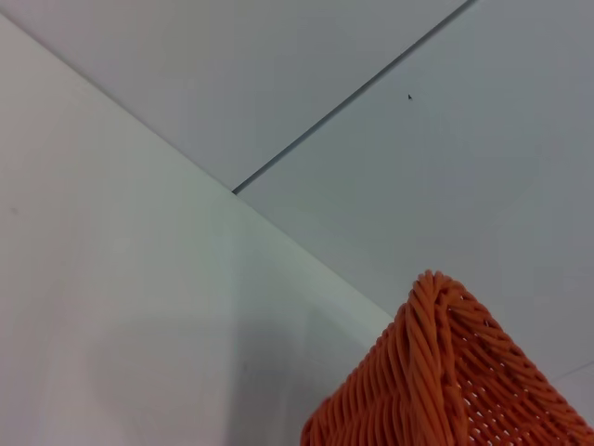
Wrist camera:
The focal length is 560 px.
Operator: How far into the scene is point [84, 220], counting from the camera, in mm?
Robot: 298 mm from the camera.
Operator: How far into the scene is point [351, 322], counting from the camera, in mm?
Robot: 456 mm from the camera.
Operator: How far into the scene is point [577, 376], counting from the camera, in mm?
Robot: 555 mm from the camera.
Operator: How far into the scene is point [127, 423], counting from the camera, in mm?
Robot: 251 mm from the camera.
